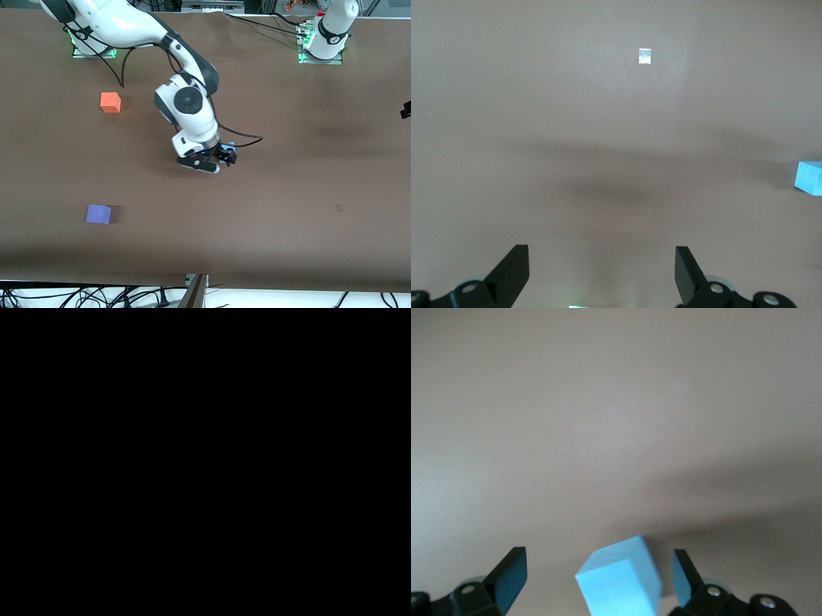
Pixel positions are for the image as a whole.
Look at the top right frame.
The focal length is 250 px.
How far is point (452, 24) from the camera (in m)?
0.486
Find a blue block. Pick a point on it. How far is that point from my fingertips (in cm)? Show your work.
Where the fingertips would meet: at (602, 250), depth ≈ 16.4 cm
Blue block: at (809, 178), depth ≈ 53.7 cm
Ahead = object depth - fingertip depth = 53.7 - 16.4 = 37.3 cm
Right of the fingertips ≈ 42.7 cm
Down from the fingertips ≈ -1.6 cm
Total distance = √(ahead² + right² + down²) = √(37.3² + 42.7² + (-1.6)²) = 56.7 cm
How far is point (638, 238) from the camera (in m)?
0.614
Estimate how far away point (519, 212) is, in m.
0.594
